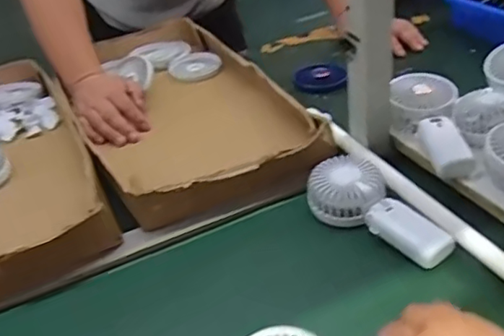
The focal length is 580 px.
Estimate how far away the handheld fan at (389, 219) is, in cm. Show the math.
Endpoints: (309, 176), (455, 242)
Actual span ≈ 17.9 cm
Span in pixels = sqrt((455 - 309)^2 + (242 - 176)^2) = 160 px
Distance from the camera = focal length * actual span / span in pixels = 580 * 17.9 / 160 = 64.9 cm
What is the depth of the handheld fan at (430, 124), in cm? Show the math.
Endpoints: (418, 72), (443, 180)
Actual span ≈ 13.8 cm
Span in pixels = sqrt((443 - 418)^2 + (180 - 72)^2) = 111 px
Distance from the camera = focal length * actual span / span in pixels = 580 * 13.8 / 111 = 72.1 cm
